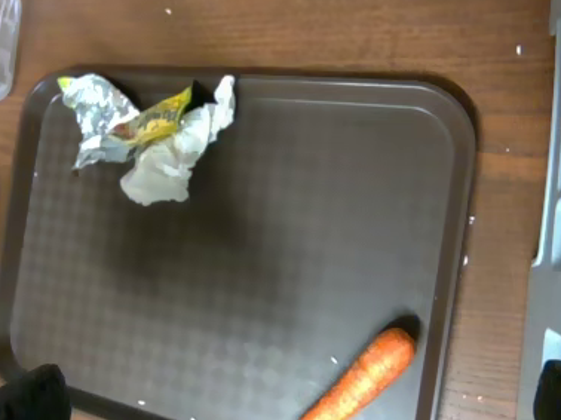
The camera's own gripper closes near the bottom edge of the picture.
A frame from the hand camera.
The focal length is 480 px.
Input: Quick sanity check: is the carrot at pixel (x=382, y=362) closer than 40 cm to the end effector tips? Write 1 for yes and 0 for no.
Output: 1
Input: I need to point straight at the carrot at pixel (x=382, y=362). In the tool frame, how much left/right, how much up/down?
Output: Right by 5.9 cm, down by 14.2 cm.
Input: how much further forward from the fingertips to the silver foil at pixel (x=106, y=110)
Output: 35.0 cm.
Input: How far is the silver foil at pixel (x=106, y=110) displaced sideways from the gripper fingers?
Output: Left by 16.4 cm.
